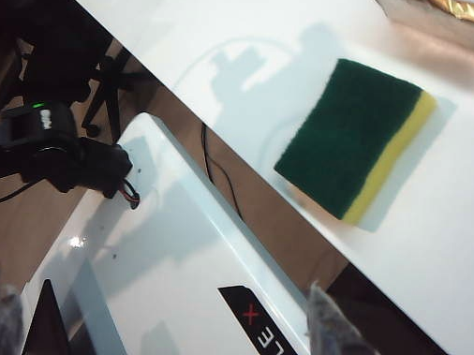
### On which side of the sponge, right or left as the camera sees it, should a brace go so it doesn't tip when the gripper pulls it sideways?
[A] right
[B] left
[B]

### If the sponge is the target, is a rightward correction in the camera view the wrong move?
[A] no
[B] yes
[A]

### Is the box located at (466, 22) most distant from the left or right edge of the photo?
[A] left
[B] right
[A]

